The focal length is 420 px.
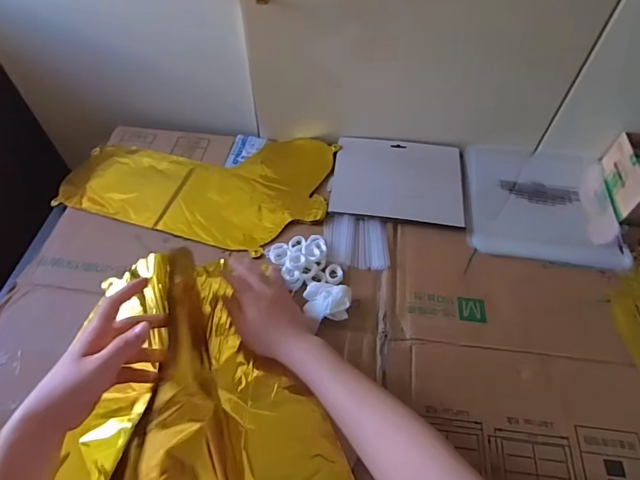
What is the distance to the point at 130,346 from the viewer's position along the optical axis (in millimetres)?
361

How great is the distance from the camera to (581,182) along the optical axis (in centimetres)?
74.4

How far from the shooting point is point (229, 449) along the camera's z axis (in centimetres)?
42.8

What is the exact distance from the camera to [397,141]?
0.700 metres

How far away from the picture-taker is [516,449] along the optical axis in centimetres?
45.2

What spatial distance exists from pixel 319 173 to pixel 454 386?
36.4cm

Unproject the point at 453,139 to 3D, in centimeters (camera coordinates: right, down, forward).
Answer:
(20.3, -15.2, 64.5)

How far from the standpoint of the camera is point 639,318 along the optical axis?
1.769ft

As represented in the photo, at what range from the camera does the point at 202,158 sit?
0.691 m

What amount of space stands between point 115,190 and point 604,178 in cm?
76.9

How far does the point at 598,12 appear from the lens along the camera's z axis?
20.73 inches

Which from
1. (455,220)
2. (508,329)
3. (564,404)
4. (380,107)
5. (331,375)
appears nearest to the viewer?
(331,375)

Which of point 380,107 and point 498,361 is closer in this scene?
point 498,361

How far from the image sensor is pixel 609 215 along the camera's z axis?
2.165ft

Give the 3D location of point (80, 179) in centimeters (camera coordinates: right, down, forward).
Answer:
(-37.9, -9.6, 66.6)

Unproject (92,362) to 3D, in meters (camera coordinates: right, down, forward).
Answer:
(-0.188, 0.101, 0.348)

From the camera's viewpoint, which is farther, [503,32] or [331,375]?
[503,32]

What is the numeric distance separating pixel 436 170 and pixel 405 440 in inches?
17.44

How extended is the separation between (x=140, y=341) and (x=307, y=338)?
162 millimetres

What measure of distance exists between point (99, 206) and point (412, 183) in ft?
1.550

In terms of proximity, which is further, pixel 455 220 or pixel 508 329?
pixel 455 220

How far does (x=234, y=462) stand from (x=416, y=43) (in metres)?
0.589

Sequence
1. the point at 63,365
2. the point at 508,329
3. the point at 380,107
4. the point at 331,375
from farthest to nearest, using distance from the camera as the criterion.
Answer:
1. the point at 380,107
2. the point at 508,329
3. the point at 331,375
4. the point at 63,365
